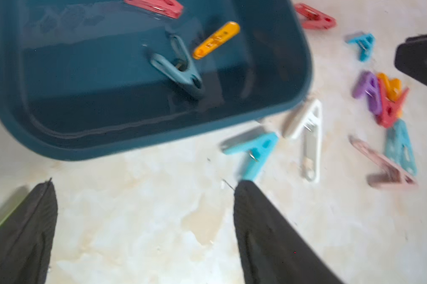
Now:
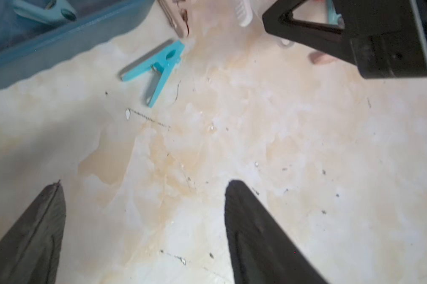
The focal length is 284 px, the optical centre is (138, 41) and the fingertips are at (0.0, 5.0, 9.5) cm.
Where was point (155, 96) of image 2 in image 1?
[247, 176]
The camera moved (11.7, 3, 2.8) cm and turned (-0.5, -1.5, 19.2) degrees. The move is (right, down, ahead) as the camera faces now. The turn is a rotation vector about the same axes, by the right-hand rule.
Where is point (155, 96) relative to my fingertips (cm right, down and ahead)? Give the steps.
Same point in image 1: (247, 176)
Lens distortion: small
Without the rotation = (247, 176) rotated by (0.5, 1.5, -19.2) degrees = (294, 130)
Shift in x = 294 - 155 = 139 px
Pixels from centre = 294 - 138 = 156 px
Depth = (focal length * move right - pixels from centre * move ahead) / shift = (284 * 11.7 - 156 * 2.8) / 139 = (3322.8 - 436.8) / 139 = 2886 / 139 = 20.8 cm
Right of the camera: about 1.2 cm
Down from the camera: about 3.7 cm
From the fingertips = (right, down, depth) - fingertips = (1.2, 3.7, 20.8) - (0.0, 5.0, 9.5) = (1.2, -1.3, 11.3) cm
Between the fingers? no
